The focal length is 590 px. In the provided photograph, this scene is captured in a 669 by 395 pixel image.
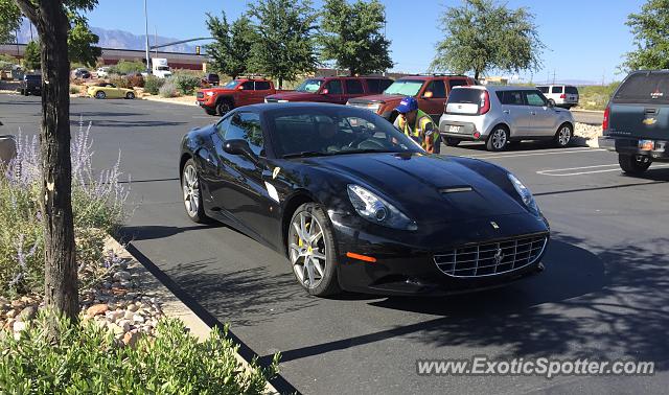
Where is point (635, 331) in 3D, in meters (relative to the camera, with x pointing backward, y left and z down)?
(-3.93, -2.01, 0.90)

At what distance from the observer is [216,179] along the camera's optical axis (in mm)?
5895

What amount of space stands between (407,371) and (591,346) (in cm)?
124

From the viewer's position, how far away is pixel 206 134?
650 cm

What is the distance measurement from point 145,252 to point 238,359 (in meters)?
2.75

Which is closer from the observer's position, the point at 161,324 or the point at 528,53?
the point at 161,324

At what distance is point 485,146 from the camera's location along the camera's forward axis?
635 inches

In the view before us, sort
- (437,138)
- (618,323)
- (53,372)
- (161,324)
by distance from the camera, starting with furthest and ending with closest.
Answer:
(437,138) → (618,323) → (161,324) → (53,372)

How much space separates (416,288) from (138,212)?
4.43 m

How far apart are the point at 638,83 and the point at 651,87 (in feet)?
0.96

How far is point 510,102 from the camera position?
50.5 feet

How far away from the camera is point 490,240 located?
3988 millimetres

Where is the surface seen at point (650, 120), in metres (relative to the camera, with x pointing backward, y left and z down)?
(-10.09, -5.43, -1.32)

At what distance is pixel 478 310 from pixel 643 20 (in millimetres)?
17419

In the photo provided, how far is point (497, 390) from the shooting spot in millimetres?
3178

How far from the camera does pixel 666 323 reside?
407cm

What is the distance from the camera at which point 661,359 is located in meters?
3.52

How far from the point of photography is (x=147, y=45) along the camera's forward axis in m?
66.8

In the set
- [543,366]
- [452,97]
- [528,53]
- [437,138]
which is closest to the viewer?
[543,366]

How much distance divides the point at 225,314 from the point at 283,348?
2.19ft

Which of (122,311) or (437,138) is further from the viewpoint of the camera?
(437,138)

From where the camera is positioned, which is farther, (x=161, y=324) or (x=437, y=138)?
(x=437, y=138)

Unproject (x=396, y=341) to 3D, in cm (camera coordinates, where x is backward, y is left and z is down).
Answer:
(-374, -40, 91)
